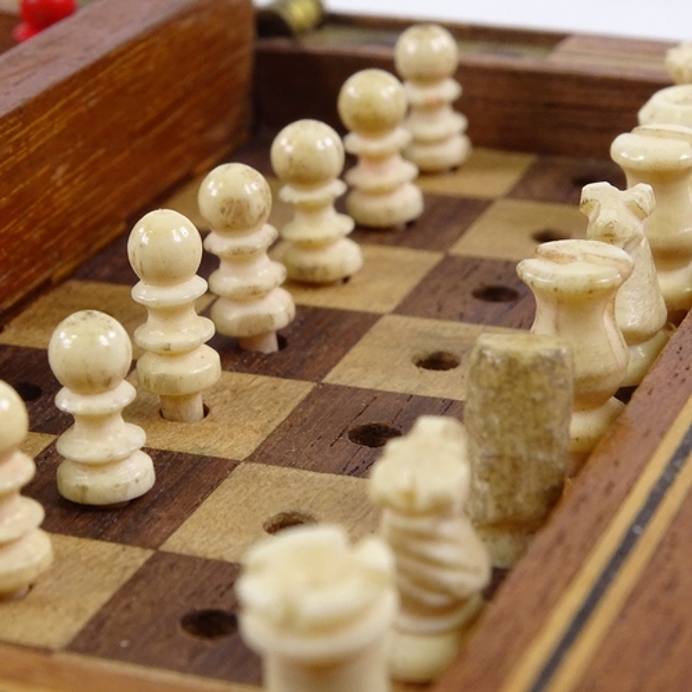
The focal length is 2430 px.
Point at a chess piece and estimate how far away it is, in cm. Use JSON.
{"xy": [431, 544], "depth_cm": 21.2}
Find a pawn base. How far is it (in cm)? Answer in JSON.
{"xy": [105, 480], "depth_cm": 24.5}
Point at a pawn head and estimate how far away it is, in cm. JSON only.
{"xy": [90, 352], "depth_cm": 23.8}
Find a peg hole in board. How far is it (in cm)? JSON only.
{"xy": [372, 435], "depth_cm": 26.1}
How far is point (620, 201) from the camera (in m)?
0.26
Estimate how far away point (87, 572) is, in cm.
23.5
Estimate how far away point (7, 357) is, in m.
0.28
